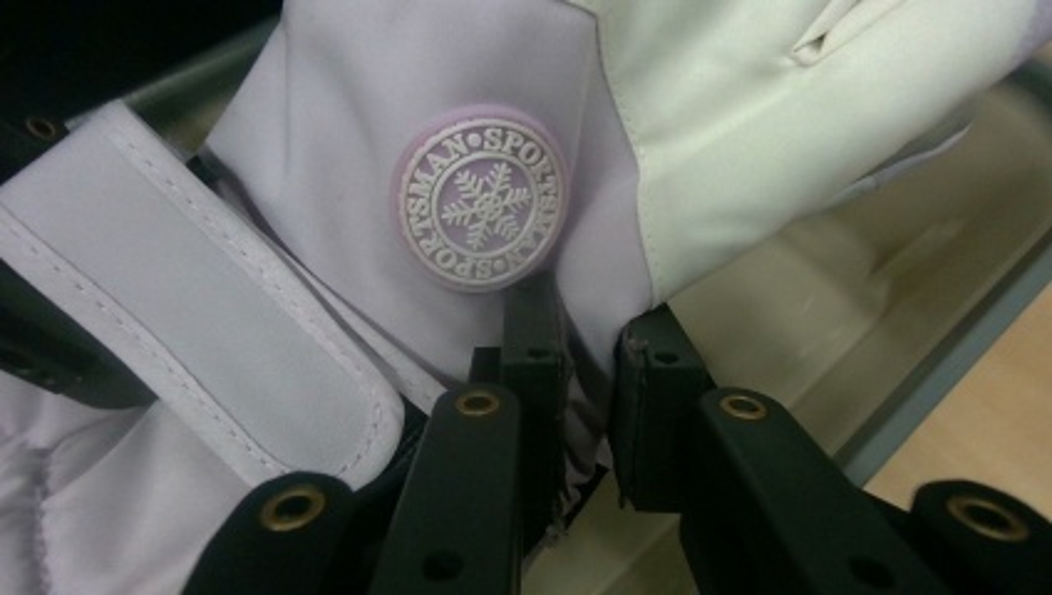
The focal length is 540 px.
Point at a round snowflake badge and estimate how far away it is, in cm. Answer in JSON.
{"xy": [480, 189], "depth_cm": 8.0}
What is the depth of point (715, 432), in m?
0.064
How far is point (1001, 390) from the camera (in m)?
0.192
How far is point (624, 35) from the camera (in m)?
0.080
